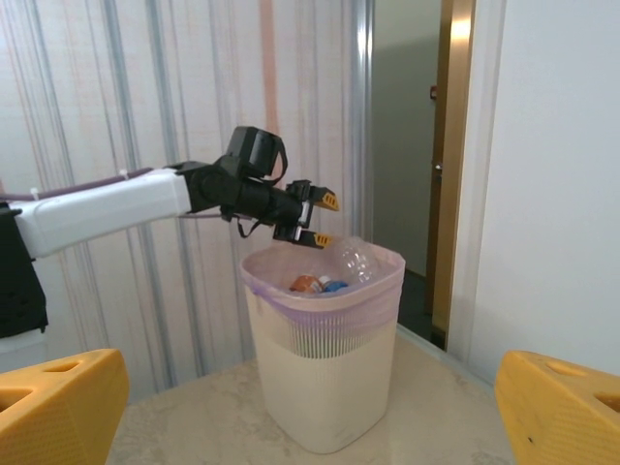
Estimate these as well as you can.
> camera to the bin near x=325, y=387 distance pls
58.3 centimeters.
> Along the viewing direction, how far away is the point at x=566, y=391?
6.9 centimeters.
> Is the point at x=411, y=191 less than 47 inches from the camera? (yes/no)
No.
